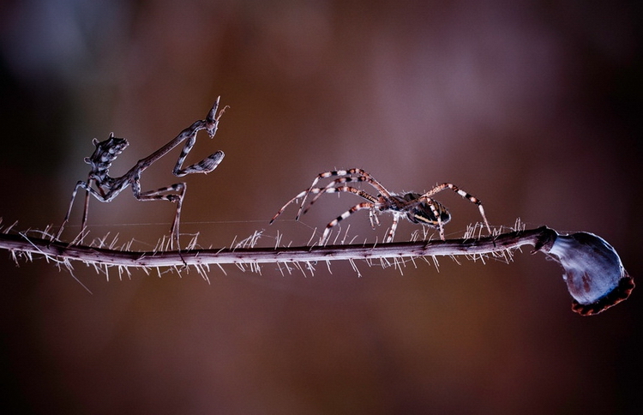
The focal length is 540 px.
**Is point (x=135, y=324) or the white bud at twig tip the nearer one?**
The white bud at twig tip.

**distance camera the spider @ (x=383, y=203)
Roughly is fine. Spell it out.**
Ten centimetres.

**I want to know how far point (x=514, y=41) is from the camera. Roughly is fine. Spell it out.**
Fourteen centimetres.

**Give me the range from the camera to point (x=34, y=201). Roughly is fine. Spell it out.**
Fourteen centimetres.

**Estimate depth: point (x=584, y=28). Roughly is fine. Spell it out.**
Fourteen centimetres.

**I need the actual distance from the spider @ (x=383, y=203) to the white bud at twig tip @ (x=591, y=272), not the on-screen one. Roughly is fine. Spell it out.**
Four centimetres.

**dist point (x=584, y=28) to point (x=34, y=201)? Roughly is fine. Spell it out.**
Fifteen centimetres.

